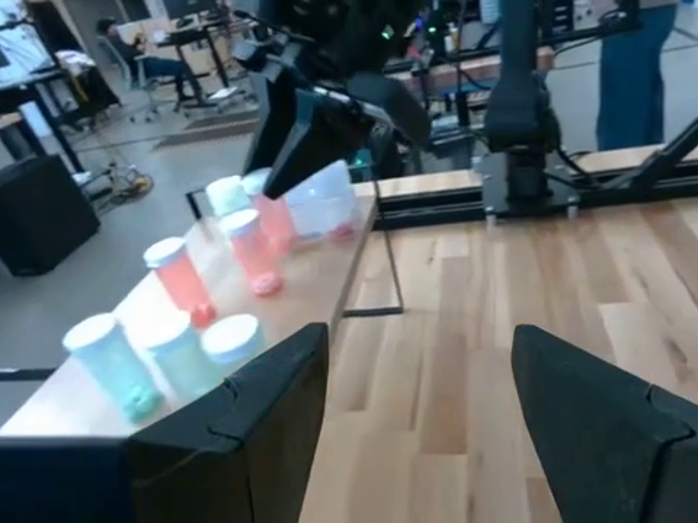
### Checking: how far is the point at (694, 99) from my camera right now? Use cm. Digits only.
243.3

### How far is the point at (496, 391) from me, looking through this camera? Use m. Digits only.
0.413

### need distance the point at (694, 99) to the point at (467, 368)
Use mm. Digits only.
2852

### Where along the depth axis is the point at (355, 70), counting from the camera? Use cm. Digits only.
33.4

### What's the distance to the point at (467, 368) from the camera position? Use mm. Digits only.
445

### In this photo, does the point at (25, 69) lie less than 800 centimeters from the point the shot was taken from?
yes

